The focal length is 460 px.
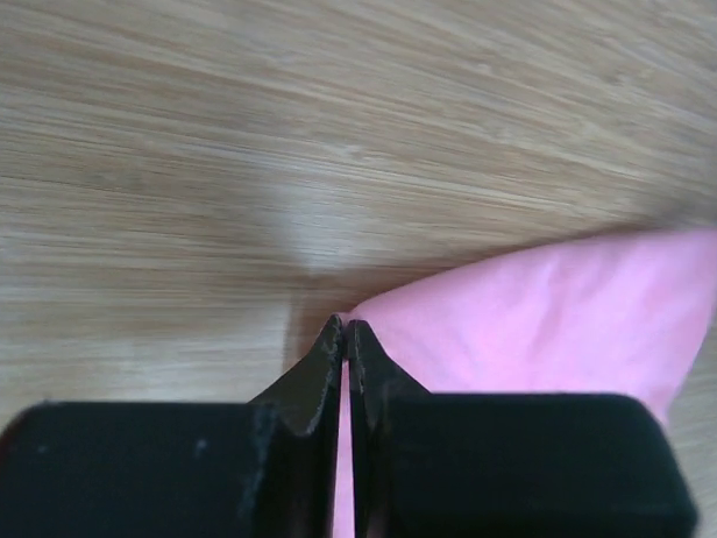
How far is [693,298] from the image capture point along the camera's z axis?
26.0cm

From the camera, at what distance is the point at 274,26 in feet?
0.416

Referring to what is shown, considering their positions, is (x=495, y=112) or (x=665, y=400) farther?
(x=665, y=400)

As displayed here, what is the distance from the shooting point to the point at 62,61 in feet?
0.357

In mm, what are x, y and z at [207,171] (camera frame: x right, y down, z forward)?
(-44, -28, 132)

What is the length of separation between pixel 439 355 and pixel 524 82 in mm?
111

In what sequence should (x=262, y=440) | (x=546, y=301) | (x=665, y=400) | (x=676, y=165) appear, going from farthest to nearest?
(x=665, y=400) > (x=676, y=165) > (x=546, y=301) > (x=262, y=440)

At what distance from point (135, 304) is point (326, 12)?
103 millimetres

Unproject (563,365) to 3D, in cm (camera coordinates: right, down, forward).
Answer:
(10.4, 4.8, 22.9)

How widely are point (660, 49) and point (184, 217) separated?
211 mm

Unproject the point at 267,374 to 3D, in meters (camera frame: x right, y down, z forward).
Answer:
(-0.033, 0.038, 0.165)

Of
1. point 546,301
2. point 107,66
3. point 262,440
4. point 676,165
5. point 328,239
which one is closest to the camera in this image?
point 262,440

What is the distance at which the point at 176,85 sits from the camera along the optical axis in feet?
0.397

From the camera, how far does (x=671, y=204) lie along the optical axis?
24.2 cm

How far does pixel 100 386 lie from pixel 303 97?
10.8cm

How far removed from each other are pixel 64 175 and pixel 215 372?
7.6 cm

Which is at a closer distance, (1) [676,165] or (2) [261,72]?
(2) [261,72]

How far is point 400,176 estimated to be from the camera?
16.2cm

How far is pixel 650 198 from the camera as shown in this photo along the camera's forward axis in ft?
0.760

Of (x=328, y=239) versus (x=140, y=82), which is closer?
(x=140, y=82)

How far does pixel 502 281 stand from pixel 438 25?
0.333ft

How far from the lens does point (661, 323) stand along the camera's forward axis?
0.256 metres

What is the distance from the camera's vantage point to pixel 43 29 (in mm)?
105
